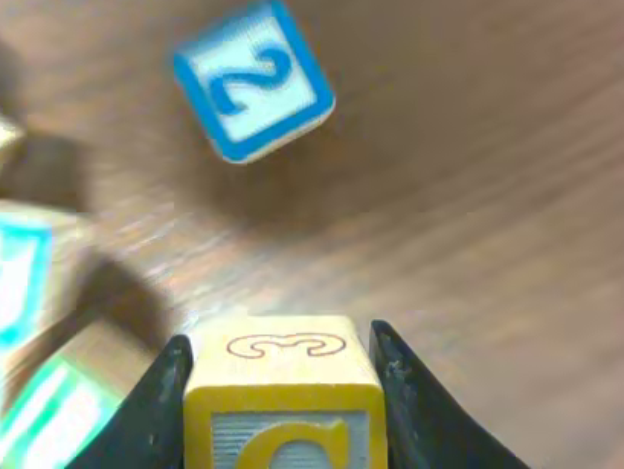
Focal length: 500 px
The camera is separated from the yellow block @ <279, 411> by 0.07 m.
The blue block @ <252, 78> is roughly 0.03 m across.
